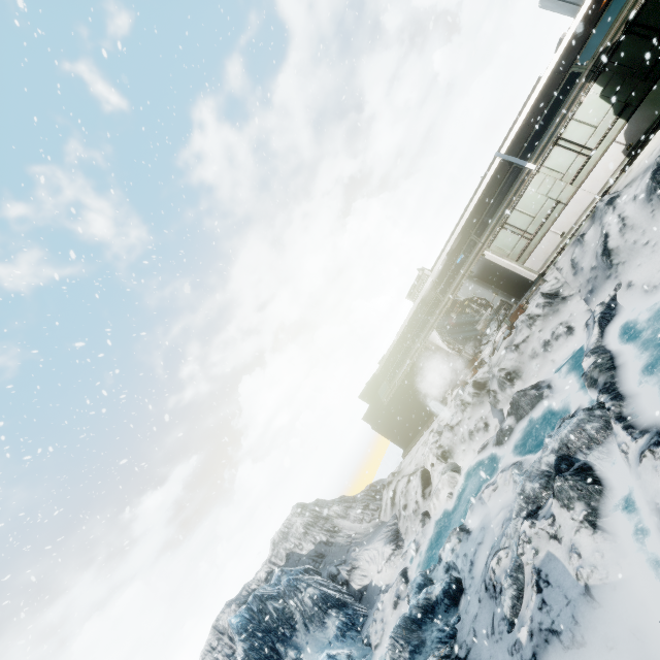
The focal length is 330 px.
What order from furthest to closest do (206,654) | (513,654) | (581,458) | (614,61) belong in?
(206,654), (614,61), (581,458), (513,654)

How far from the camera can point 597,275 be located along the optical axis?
11.2 metres

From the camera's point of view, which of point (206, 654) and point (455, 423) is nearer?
point (455, 423)

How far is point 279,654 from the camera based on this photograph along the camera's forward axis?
1526 centimetres

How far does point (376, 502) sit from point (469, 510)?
11.5m

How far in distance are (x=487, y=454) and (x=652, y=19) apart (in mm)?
16126

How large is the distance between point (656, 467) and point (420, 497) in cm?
1171

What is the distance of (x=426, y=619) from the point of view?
896 centimetres

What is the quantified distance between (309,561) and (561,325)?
18715mm

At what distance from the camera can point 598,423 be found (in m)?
7.41

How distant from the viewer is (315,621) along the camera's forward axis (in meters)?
15.6

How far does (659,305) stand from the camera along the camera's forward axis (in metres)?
8.41

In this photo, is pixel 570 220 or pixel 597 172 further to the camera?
pixel 570 220

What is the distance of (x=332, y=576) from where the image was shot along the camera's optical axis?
17484 millimetres

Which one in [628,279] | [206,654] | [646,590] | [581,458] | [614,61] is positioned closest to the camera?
[646,590]

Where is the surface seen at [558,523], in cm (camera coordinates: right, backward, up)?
(467, -675, -396)

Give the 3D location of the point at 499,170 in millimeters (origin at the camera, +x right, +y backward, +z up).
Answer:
(8586, -16703, 8064)

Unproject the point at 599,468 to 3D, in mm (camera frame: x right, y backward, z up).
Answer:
(5724, -7004, -2944)

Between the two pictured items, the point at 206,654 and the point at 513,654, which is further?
the point at 206,654

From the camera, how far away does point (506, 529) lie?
816 cm

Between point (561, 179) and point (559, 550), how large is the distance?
1384cm

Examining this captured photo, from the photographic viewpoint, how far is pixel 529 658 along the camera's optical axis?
583 centimetres

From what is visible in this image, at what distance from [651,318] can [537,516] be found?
5.84 m
